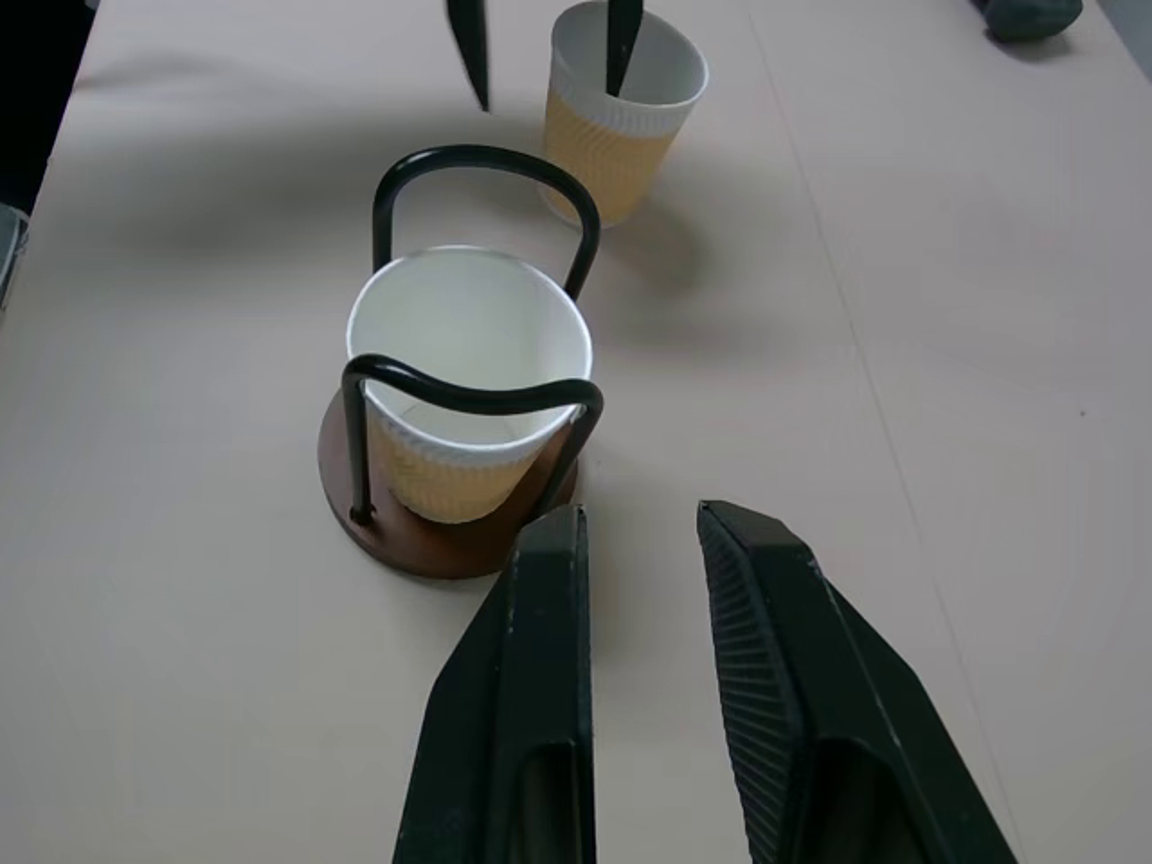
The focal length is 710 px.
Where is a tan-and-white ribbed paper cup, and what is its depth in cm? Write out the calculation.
Pixel: (609, 143)
Endpoints: (551, 75), (670, 142)
Size in the image = sqrt((670 - 551)^2 + (142 - 75)^2) = 137 px
Actual size ≈ 6.3 cm
Distance from the camera = focal length * actual size / size in the image = 710 * 6.3 / 137 = 32.6 cm
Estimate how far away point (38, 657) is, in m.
0.231
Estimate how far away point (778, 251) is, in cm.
41.0
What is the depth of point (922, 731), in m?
0.062
